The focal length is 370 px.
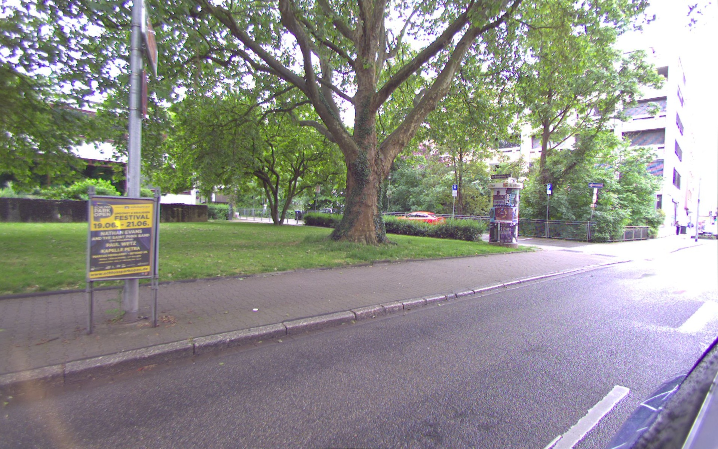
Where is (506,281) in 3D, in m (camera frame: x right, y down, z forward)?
(3.58, 1.39, 8.75)

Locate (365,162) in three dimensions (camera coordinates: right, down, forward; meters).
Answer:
(0.38, -1.80, 12.04)

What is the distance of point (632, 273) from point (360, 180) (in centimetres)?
838

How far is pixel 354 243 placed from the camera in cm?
1153

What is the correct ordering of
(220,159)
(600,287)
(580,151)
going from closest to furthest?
(600,287)
(220,159)
(580,151)

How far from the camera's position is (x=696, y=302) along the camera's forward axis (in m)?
7.01

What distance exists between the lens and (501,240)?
53.6 ft

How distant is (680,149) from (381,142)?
47.5 m

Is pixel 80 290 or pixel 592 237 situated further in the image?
pixel 592 237

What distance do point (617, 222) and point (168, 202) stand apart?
3235 centimetres

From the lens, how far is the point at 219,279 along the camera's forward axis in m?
7.24

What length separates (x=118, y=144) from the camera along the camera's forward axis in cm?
1376

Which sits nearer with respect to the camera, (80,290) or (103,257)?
(103,257)

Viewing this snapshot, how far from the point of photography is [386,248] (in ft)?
37.4

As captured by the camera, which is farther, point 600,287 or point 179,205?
point 179,205

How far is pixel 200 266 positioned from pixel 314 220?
72.5 ft

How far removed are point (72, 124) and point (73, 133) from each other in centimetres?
70

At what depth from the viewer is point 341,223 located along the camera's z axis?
40.7ft

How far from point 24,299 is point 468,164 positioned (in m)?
31.9

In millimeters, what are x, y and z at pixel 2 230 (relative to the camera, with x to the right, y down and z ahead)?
(-12883, 362, 13587)

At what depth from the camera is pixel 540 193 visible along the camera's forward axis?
24517 millimetres

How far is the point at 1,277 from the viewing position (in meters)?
5.90

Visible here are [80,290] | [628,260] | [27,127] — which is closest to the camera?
[80,290]
